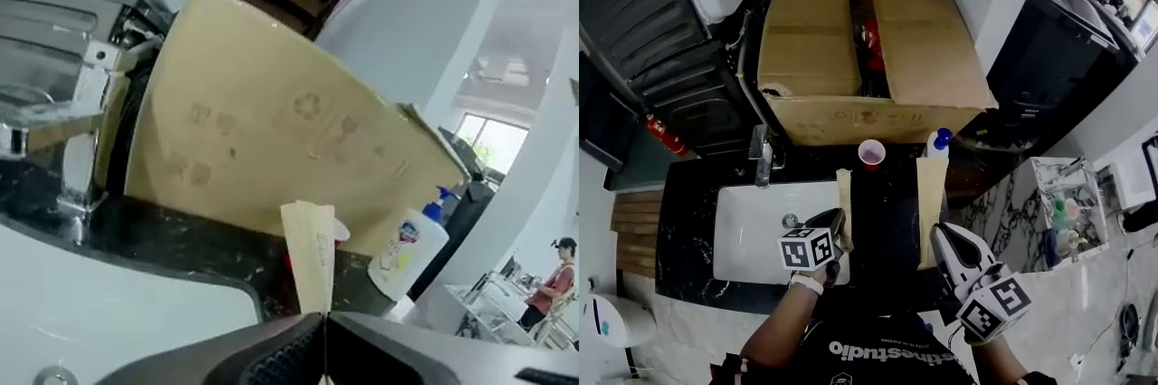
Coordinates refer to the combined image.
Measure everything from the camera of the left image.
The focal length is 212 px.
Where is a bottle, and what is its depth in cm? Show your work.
Position in the image: (410, 251)
Endpoints: (398, 228), (434, 254)
Apparent span = sqrt((434 - 398)**2 + (254 - 228)**2) = 44 px
Physical span ~ 7.0 cm
Depth = focal length * physical span / apparent span = 212 * 7.0 / 44 = 33.7 cm
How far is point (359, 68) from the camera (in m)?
0.926
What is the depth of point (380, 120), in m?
0.270
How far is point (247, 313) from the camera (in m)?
0.197
